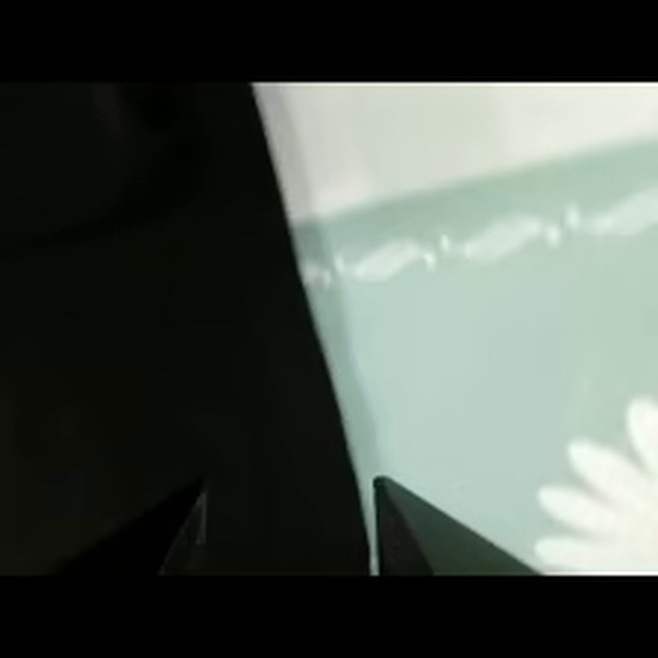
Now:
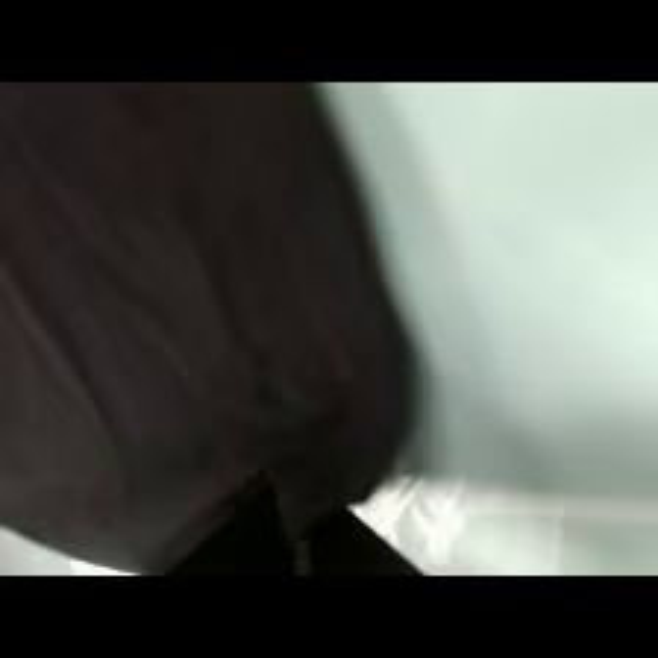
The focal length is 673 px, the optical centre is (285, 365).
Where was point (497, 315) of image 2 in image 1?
[395, 450]
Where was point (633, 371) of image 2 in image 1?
[459, 482]
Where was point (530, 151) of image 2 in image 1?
[413, 378]
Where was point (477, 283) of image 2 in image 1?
[385, 433]
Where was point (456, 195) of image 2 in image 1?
[377, 390]
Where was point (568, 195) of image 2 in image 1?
[430, 399]
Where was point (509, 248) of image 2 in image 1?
[402, 419]
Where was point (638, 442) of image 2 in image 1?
[462, 517]
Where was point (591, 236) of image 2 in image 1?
[440, 418]
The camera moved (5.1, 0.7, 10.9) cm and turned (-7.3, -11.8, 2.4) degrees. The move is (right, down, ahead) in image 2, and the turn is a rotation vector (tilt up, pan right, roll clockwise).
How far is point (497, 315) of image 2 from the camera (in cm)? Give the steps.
Same point in image 1: (395, 450)
Lens distortion: small
Without the rotation = (395, 450) rotated by (7.3, 11.8, -2.4) degrees = (545, 358)
Disparity in x = 545 - 497 = 48 px
Pixels from centre = 545 - 285 = 260 px
Depth = (focal length · move right - pixels from centre · move ahead) / disparity = (673 · 5.1 - 260 · 10.9) / 48 = (3432.3 - 2834) / 48 = 598.3 / 48 = 12.5 cm
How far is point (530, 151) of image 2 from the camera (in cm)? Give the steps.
Same point in image 1: (413, 378)
Lens distortion: small
Without the rotation = (413, 378) rotated by (7.3, 11.8, -2.4) degrees = (565, 281)
Disparity in y = 281 - 151 = 130 px
Pixels from centre = 281 - 365 = -84 px
Depth = (focal length · move down - pixels from centre · move ahead) / disparity = (673 · 0.7 - (-84) · 10.9) / 130 = (471.1 - (-915.6)) / 130 = 1386.7 / 130 = 10.7 cm
